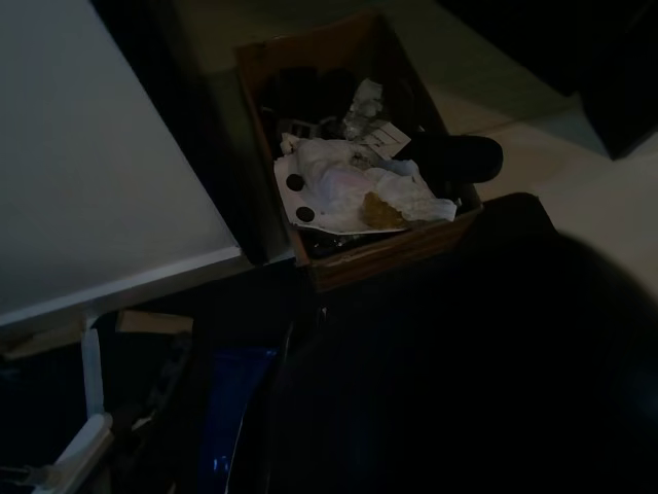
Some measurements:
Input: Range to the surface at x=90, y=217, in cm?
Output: approx. 50.8 centimetres
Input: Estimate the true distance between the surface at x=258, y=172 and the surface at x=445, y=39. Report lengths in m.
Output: approx. 0.586 metres
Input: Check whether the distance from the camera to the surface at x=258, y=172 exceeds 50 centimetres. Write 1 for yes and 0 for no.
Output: 1
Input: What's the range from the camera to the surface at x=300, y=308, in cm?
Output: approx. 78.1 centimetres
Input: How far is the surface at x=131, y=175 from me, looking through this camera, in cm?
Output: approx. 45.6 centimetres
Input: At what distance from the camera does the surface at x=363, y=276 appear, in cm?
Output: approx. 77.6 centimetres
